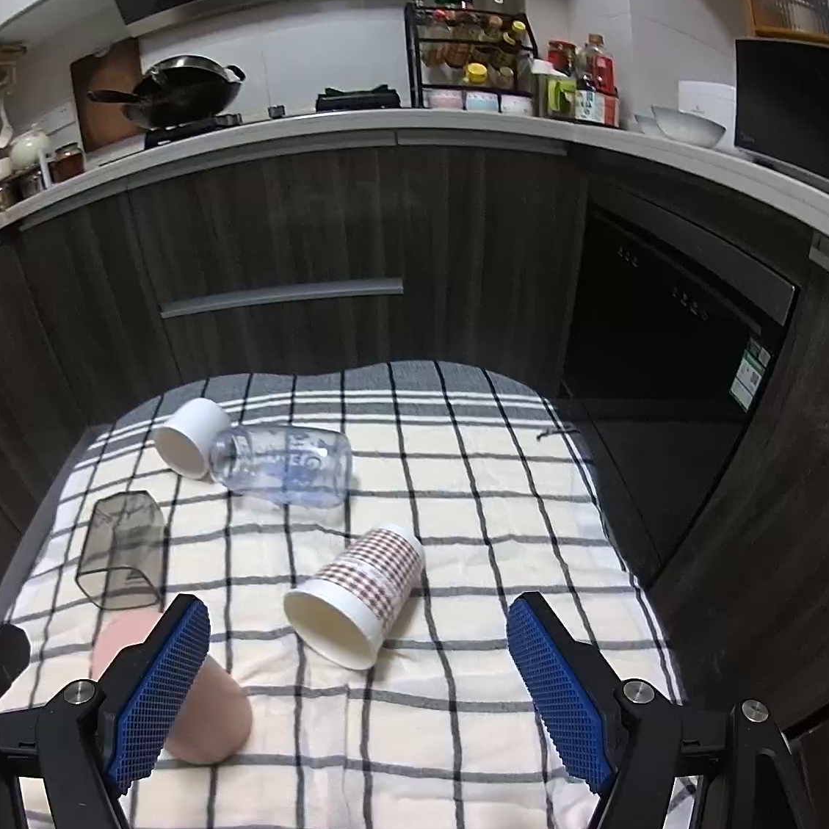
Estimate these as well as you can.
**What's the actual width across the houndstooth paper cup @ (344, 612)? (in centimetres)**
approx. 5.8 centimetres

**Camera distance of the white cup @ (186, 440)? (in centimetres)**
approx. 41.9 centimetres

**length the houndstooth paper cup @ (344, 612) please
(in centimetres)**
approx. 10.5 centimetres

